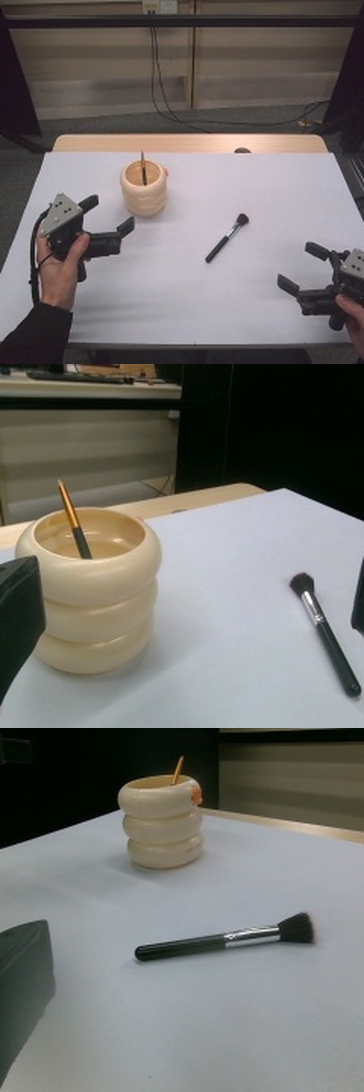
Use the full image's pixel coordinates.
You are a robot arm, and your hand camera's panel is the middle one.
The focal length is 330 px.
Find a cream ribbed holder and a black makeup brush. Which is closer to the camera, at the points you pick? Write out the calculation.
Cream ribbed holder: at (90, 587), depth ~ 20.2 cm
Black makeup brush: at (323, 633), depth ~ 30.2 cm
Comparison: 20.2 < 30.2
Closer to the camera: cream ribbed holder
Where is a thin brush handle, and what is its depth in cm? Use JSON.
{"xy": [73, 521], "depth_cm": 25.4}
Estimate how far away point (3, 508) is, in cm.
144.8
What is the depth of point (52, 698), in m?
0.228
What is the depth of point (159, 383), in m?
1.957
